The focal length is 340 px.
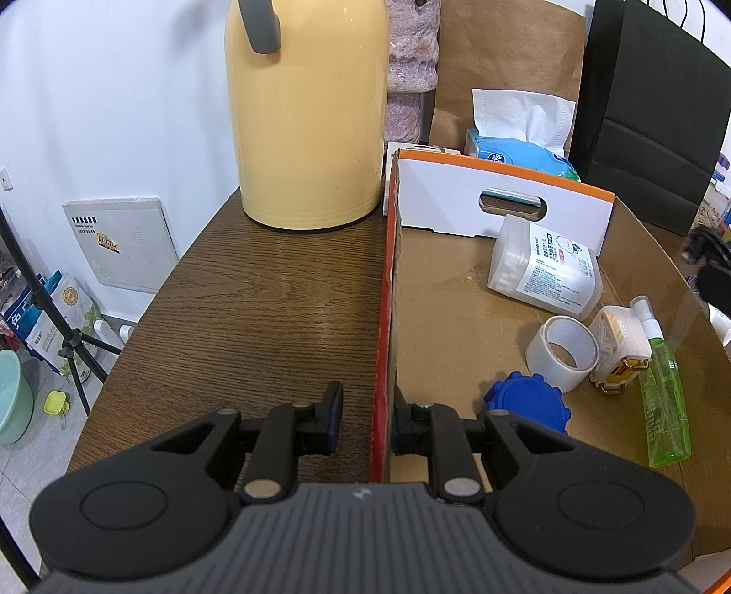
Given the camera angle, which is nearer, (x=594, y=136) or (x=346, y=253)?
(x=346, y=253)

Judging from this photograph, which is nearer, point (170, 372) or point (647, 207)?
point (170, 372)

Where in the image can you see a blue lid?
[526, 409]

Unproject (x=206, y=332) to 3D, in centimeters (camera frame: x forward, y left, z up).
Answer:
(21.6, 10.9, -2.0)

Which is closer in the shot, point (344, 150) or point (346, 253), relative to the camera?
point (344, 150)

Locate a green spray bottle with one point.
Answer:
[665, 402]

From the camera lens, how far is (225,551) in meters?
0.040

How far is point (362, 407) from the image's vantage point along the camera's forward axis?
0.612 ft

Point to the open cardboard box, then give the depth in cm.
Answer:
(389, 293), 14.8 cm

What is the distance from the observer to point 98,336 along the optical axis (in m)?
0.971

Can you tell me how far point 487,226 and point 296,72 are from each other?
0.681 feet

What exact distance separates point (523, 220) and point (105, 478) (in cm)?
28.7

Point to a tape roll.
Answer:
(562, 352)

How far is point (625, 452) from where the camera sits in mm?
159

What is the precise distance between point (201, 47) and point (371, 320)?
0.573m

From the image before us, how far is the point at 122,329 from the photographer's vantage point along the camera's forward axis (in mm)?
982

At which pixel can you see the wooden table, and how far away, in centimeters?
(274, 297), 24.1 centimeters

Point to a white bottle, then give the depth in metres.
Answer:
(546, 267), 0.212 metres

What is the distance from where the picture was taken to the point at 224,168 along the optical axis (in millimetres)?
597

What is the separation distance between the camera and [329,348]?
0.214m

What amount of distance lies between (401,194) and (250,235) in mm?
139

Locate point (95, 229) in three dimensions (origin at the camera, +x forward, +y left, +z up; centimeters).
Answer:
(73.2, 77.4, 21.3)

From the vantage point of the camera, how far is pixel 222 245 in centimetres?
28.2
